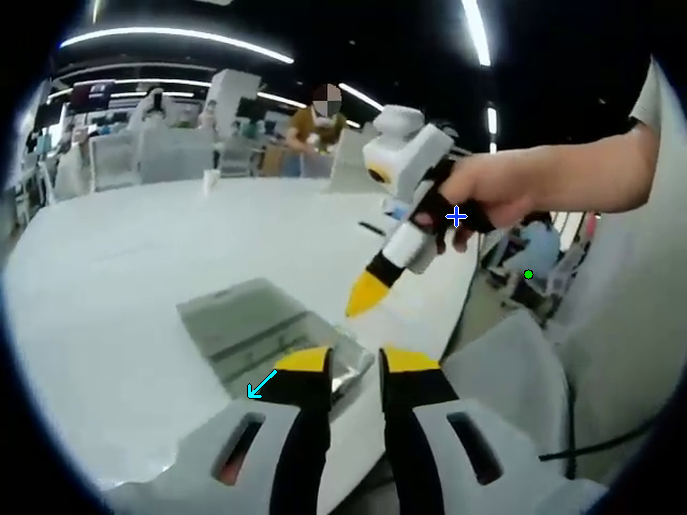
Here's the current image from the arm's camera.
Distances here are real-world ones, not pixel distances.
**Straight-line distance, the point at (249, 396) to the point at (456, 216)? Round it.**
approx. 11 inches

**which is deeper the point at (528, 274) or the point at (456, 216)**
the point at (528, 274)

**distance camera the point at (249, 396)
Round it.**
approx. 8 inches

